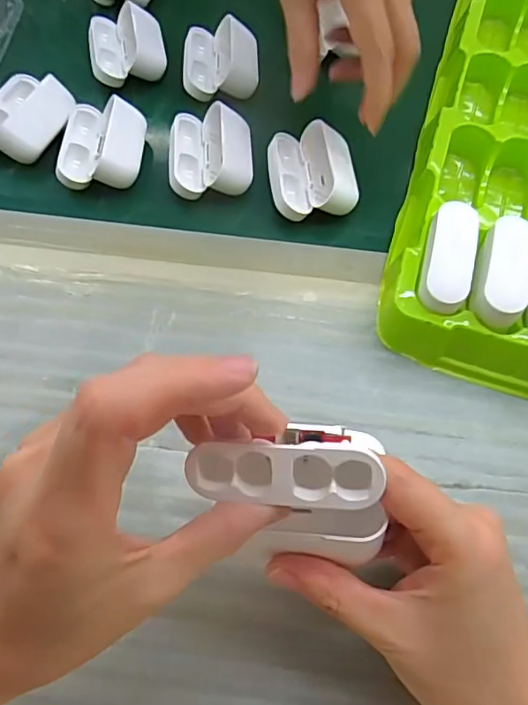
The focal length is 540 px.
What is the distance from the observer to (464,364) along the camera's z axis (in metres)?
0.292

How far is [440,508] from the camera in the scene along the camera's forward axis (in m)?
0.188

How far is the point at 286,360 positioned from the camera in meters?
0.292

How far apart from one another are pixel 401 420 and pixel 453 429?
0.090ft

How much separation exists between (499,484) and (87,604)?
206mm

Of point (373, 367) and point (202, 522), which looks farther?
point (373, 367)

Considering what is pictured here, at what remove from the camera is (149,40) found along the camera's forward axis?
1.288ft

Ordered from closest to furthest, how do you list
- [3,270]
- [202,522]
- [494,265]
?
[202,522] → [494,265] → [3,270]

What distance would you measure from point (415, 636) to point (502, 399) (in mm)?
145

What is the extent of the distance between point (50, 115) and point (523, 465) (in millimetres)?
362

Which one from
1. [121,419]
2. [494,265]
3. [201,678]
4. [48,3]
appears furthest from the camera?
[48,3]

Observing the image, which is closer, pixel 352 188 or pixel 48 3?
pixel 352 188

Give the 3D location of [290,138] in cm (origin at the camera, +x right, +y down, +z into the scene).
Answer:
(1.7, -14.3, 36.0)

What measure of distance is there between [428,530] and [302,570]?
4.8 centimetres

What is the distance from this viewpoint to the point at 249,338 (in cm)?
30.0

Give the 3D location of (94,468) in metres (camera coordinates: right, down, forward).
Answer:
(-0.039, 0.027, 0.123)

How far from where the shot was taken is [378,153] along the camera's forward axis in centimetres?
37.2

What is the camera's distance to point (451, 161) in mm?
359

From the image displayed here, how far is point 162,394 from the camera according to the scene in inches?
4.89

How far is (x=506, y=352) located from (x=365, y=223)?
123mm

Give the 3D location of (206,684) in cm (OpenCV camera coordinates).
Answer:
(-2.4, 13.9, 22.5)

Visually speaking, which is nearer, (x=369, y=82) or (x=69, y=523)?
(x=69, y=523)

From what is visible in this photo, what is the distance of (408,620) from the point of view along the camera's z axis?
0.621ft
